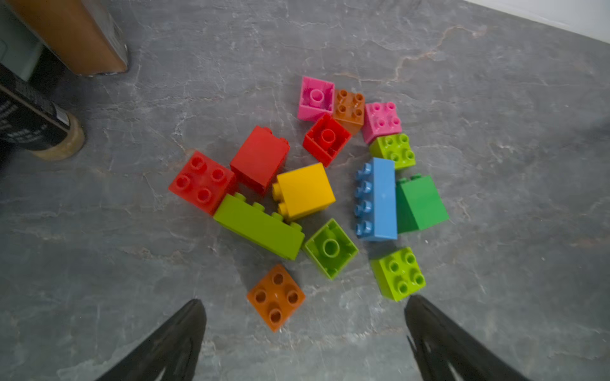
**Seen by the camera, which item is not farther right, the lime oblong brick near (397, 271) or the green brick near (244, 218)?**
The green brick

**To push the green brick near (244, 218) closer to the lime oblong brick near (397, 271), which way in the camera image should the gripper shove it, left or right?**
Right

